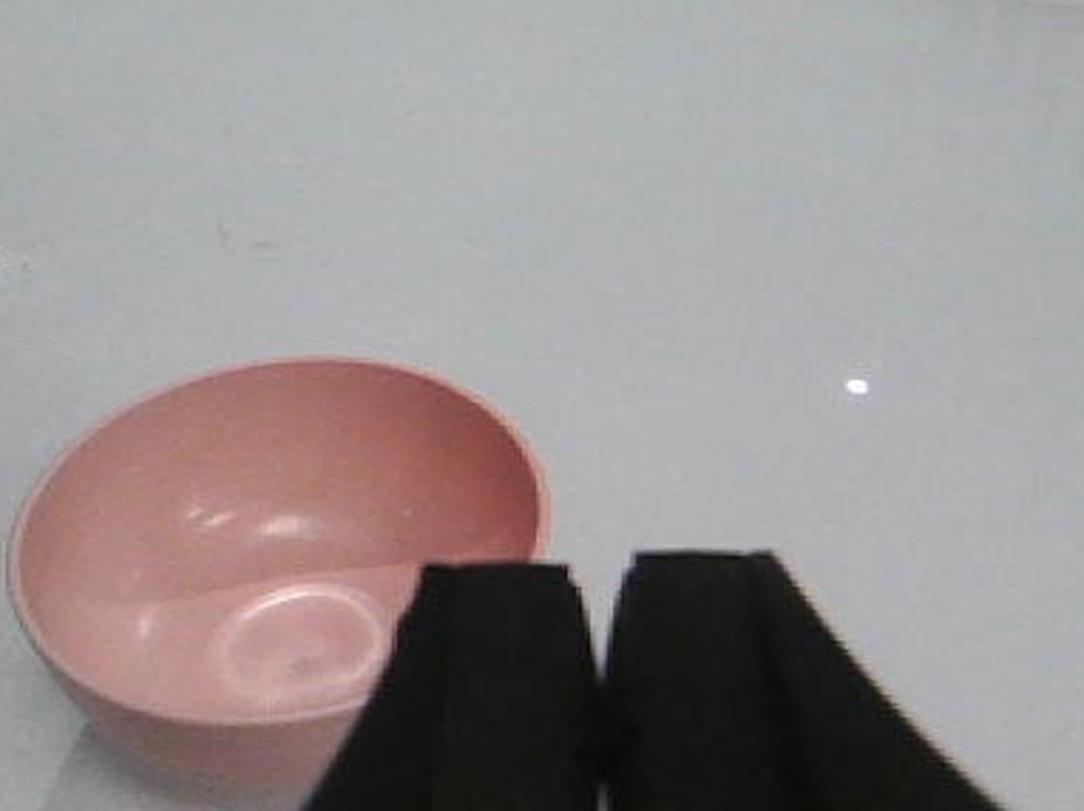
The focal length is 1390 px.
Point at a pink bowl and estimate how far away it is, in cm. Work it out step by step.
Pixel: (214, 562)
Endpoints: (88, 713), (429, 377)
Size in pixels = sqrt((429 - 88)^2 + (713 - 377)^2) = 479 px
Physical size: about 13.1 cm
Distance from the camera = focal length * physical size / size in pixels = 1390 * 13.1 / 479 = 38.0 cm
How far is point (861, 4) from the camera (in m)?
0.81
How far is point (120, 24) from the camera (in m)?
0.75
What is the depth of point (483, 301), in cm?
54.3
